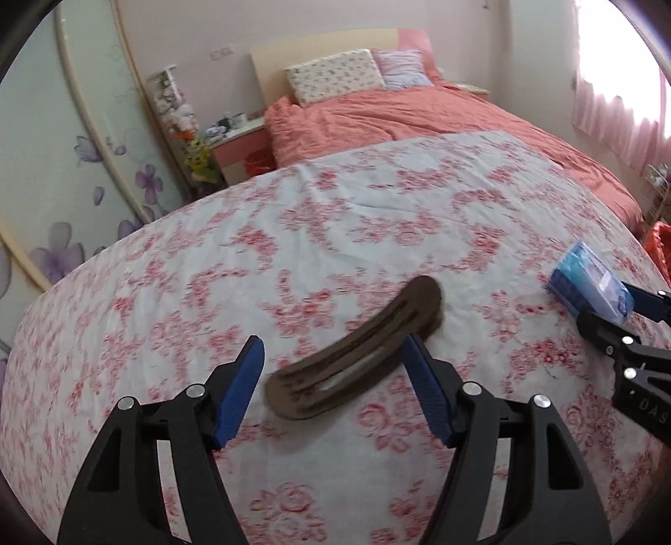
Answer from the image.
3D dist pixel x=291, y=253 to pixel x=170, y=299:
11.5 cm.
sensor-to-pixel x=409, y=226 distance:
19.3 cm.
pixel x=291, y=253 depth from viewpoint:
19.7 cm.
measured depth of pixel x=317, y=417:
11.7 cm.
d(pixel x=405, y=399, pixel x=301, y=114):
159.7 cm.
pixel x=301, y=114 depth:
132.7 cm.
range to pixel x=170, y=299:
19.0 cm.
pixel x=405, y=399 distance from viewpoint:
11.5 cm.
